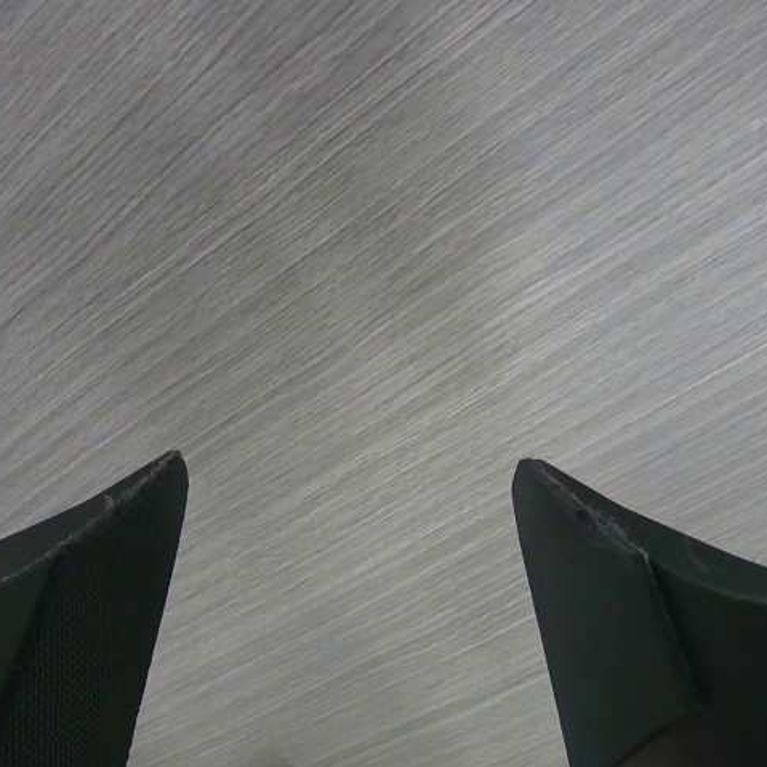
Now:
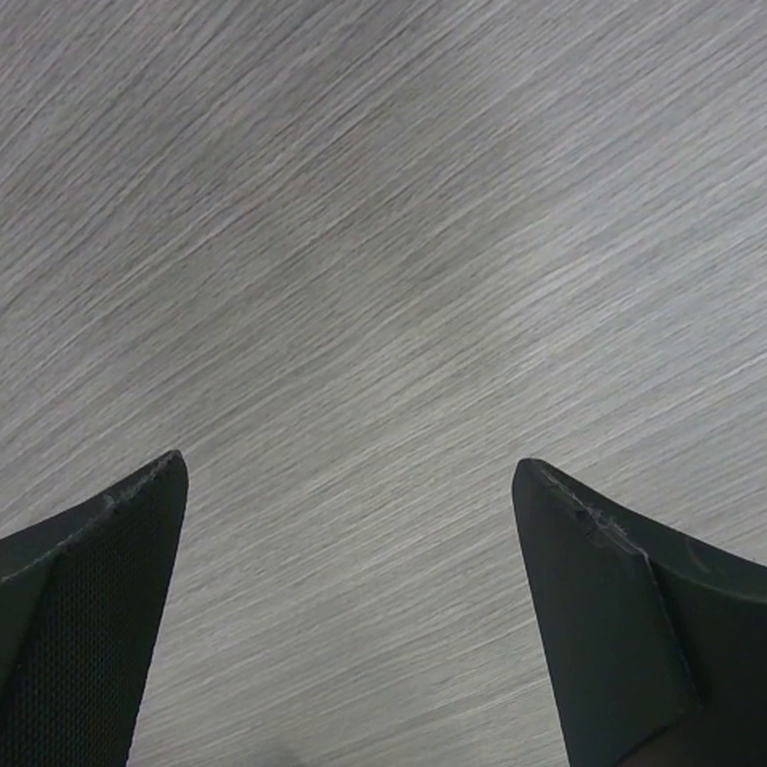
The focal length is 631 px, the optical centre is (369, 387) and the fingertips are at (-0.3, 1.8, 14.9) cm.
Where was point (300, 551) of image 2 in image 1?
[292, 558]
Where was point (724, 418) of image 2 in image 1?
[698, 423]
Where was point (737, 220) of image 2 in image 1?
[704, 235]
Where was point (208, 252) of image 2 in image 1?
[205, 267]
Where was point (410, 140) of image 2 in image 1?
[396, 161]
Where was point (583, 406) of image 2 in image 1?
[564, 413]
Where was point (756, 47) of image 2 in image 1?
[714, 78]
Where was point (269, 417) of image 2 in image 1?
[263, 426]
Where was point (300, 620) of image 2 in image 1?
[292, 626]
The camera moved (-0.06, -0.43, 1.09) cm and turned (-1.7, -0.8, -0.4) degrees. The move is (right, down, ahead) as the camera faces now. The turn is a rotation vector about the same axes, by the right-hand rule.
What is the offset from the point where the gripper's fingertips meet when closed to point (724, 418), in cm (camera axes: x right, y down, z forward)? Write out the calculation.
Same point in image 1: (698, 423)
Lens distortion: small, but the parallax is too slight for a reliable depth
Depth ≈ 24.8 cm
Right of the camera = (x - centre x) × depth / focal length = (724 - 369) × 24.8 / 631 = 14.0 cm
Down from the camera = (y - centre y) × depth / focal length = (418 - 387) × 24.8 / 631 = 1.2 cm
From the fingertips = (right, down, depth) - fingertips = (14.0, 1.2, 24.8) - (-0.3, 1.8, 14.9) = (14.3, -0.6, 9.9) cm
Would the fingertips close on that exact spot? no
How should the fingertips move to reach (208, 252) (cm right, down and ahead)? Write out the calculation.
Same point in image 1: (205, 267)
Lens distortion: small
Without the rotation = (205, 267) rotated by (1.7, 0.8, 0.4) degrees = (214, 247)
Shift in x = 214 - 208 = 6 px, too small to triangulate
Depth ≈ 24.3 cm
Right of the camera = (x - centre x) × depth / focal length = (208 - 369) × 24.3 / 631 = -6.2 cm
Down from the camera = (y - centre y) × depth / focal length = (252 - 387) × 24.3 / 631 = -5.2 cm
From the fingertips = (right, down, depth) - fingertips = (-6.2, -5.2, 24.3) - (-0.3, 1.8, 14.9) = (-5.9, -7.0, 9.4) cm
Would the fingertips close on that exact spot? no
